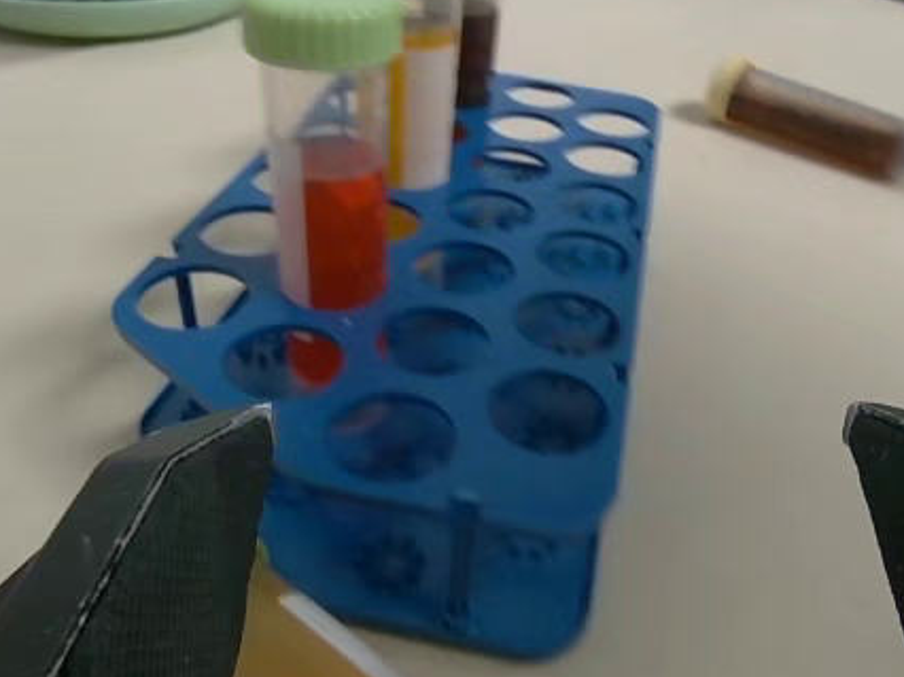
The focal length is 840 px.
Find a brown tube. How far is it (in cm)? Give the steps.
Position in the image: (845, 134)
Opposite edges: (807, 154), (829, 94)
Apparent size = √((829 - 807)² + (154 - 94)²) = 64 px
Physical size ≈ 3.1 cm
Depth = focal length · physical size / apparent size = 840 · 3.1 / 64 = 40.7 cm
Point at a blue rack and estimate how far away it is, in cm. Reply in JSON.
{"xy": [444, 491], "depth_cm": 16.6}
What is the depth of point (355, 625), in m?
0.189
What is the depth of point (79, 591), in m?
0.061
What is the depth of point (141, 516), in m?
0.068
